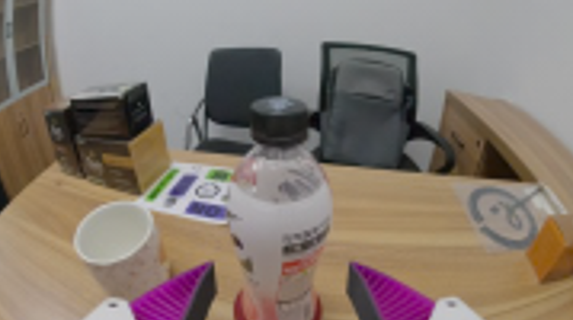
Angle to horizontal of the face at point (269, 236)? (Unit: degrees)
82 deg
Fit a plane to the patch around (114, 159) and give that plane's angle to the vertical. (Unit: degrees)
0 deg
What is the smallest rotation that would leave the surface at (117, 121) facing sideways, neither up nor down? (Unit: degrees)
1 deg
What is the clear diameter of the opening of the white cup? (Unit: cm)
8.4cm
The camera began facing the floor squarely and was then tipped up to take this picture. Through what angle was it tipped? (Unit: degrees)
60 deg
